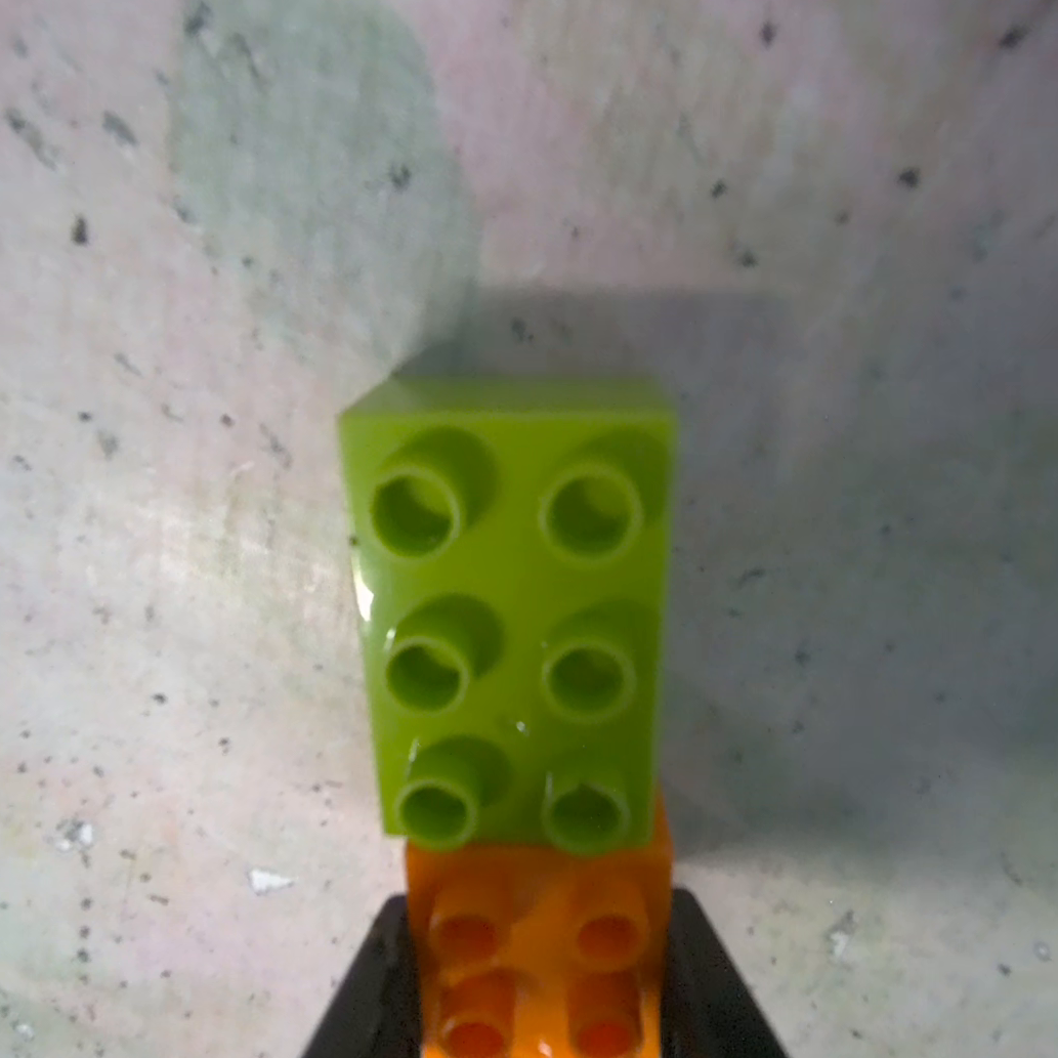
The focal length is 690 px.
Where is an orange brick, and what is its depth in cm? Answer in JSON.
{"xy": [537, 925], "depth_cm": 8.0}
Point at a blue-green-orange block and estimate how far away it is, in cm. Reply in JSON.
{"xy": [503, 584], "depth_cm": 6.7}
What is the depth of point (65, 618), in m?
0.10
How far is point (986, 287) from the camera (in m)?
0.07
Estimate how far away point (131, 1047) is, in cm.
12.7
